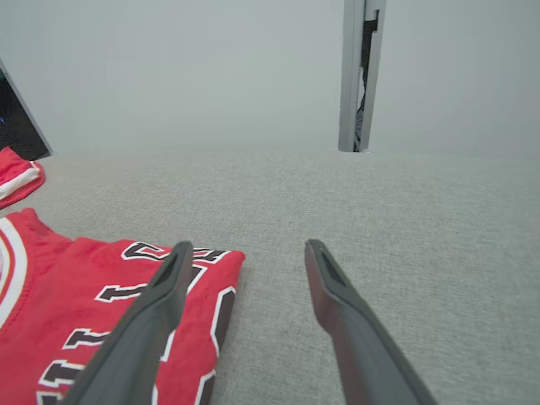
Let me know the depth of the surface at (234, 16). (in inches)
Close to 22.7 in.

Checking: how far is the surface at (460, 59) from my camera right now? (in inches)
About 20.6 in.

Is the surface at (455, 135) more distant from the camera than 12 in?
yes

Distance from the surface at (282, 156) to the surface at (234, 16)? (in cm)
Approximately 37.8 cm.

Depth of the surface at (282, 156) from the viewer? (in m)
I'd estimate 0.379 m.

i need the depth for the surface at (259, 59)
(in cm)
I'd estimate 60.9 cm.

